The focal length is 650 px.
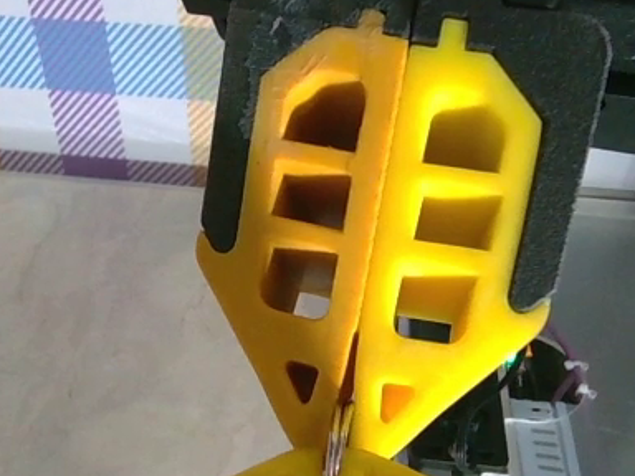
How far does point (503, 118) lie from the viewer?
0.09 metres

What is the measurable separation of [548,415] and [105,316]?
1.252 ft

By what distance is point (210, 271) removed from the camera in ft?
0.31

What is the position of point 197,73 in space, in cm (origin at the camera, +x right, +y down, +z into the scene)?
(-14.0, -19.2, 76.0)

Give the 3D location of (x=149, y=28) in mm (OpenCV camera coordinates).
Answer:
(-190, -237, 736)

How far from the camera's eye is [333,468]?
0.08 metres

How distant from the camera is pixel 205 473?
1.479ft

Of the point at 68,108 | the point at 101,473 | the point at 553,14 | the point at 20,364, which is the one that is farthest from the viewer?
the point at 68,108

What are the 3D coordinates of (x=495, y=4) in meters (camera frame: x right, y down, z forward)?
(0.024, -0.031, 0.087)

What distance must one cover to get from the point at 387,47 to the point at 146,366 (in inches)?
19.07

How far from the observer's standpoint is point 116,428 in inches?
18.89

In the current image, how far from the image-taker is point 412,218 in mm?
89

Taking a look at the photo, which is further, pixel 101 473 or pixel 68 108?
pixel 68 108

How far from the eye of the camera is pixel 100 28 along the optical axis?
2.436 feet

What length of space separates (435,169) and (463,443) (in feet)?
1.36

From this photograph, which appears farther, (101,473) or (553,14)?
(101,473)

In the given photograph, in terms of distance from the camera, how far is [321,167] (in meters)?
0.09

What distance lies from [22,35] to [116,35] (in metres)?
0.12

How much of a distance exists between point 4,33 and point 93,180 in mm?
202

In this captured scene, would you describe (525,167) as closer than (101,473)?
Yes

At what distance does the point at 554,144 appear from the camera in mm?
86

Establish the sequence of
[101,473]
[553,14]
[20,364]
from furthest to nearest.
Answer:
[20,364] > [101,473] > [553,14]

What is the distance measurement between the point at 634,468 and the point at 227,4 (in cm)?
46.8
